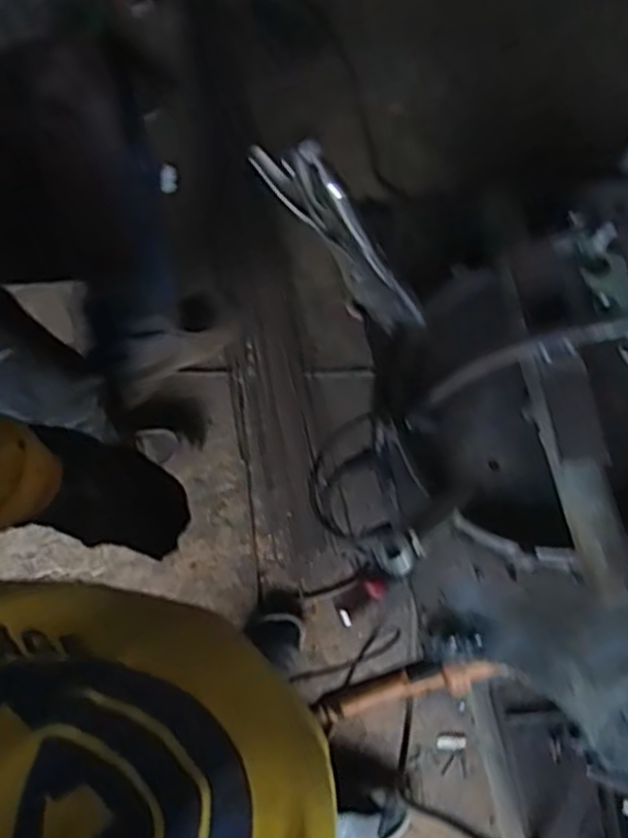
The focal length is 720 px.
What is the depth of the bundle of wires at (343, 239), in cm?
42.8
